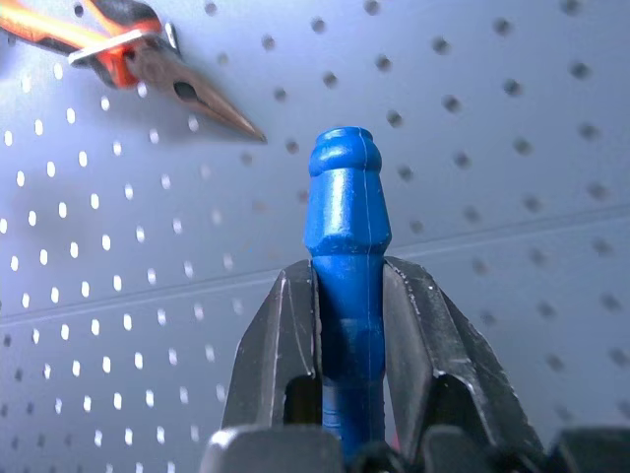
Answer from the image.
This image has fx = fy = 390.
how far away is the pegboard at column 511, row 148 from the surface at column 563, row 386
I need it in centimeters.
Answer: 10.3 cm.
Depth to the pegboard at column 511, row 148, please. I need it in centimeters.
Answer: 15.7 cm.
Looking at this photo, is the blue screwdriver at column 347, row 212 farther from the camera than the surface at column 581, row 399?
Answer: No.
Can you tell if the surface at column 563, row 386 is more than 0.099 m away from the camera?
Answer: Yes.
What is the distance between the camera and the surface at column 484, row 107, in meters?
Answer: 0.158 m.
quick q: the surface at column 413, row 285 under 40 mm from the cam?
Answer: No.
